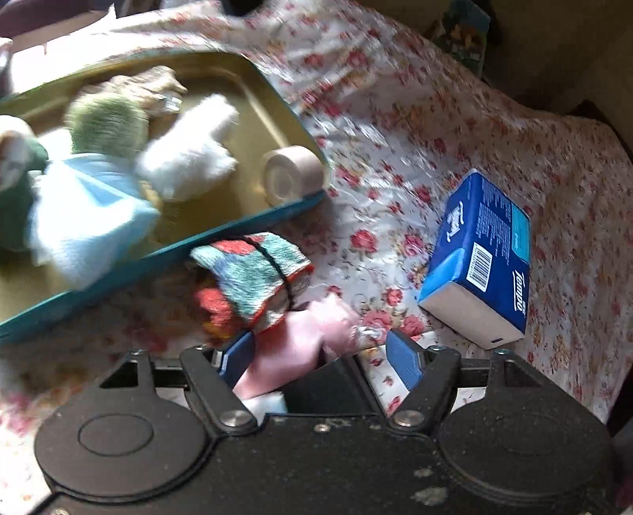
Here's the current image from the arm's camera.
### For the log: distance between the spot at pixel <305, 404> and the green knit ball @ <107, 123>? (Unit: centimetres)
19.5 centimetres or so.

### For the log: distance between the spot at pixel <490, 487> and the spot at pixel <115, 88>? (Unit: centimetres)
29.4 centimetres or so.

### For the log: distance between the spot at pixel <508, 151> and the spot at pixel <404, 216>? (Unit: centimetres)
37.2 centimetres or so.

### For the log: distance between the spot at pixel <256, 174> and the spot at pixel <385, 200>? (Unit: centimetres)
12.4 centimetres or so.

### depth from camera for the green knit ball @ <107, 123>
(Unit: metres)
Around 0.129 metres.

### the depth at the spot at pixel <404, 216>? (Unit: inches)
It's about 10.8 inches away.

